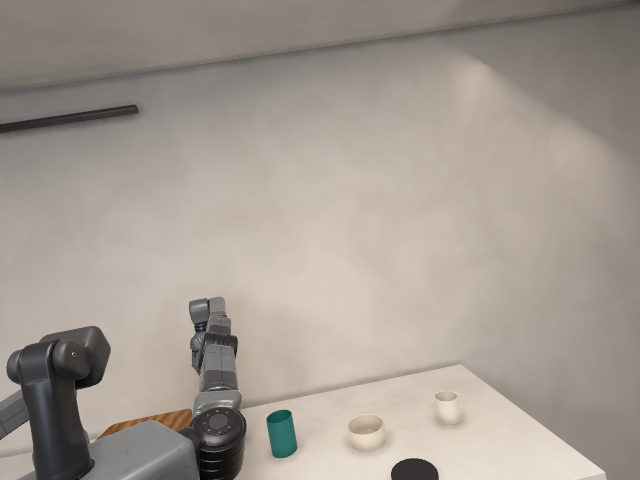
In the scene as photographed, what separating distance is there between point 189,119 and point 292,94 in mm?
549

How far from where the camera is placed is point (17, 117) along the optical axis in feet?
5.51

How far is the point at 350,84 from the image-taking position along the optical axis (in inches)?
70.21

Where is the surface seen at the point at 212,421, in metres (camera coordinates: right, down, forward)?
(-0.206, 0.347, 0.641)

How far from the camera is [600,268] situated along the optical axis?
1853 millimetres

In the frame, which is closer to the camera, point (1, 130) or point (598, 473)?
point (598, 473)

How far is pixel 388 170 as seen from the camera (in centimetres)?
179.0

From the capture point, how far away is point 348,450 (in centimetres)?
122.1

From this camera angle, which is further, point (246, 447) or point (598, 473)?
point (246, 447)

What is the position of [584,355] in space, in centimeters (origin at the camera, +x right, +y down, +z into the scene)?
(145.4, 63.5, 184.2)

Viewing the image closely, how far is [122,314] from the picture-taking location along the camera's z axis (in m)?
1.70

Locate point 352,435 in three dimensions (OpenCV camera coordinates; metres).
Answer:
(0.118, 0.712, 1.221)

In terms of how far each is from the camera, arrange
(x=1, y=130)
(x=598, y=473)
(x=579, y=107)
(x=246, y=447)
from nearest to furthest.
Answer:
(x=598, y=473)
(x=246, y=447)
(x=1, y=130)
(x=579, y=107)

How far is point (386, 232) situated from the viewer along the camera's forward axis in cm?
178.5

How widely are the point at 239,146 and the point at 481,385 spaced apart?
5.373 feet

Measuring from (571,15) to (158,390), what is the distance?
9.844 ft

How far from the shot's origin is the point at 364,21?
5.329ft

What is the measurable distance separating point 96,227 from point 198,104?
0.81 m

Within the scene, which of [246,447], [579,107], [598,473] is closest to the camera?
[598,473]

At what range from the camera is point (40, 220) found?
5.514ft

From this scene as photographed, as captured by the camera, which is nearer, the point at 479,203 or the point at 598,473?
the point at 598,473

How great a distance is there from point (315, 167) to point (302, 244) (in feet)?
1.35

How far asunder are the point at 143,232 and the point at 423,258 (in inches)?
57.64
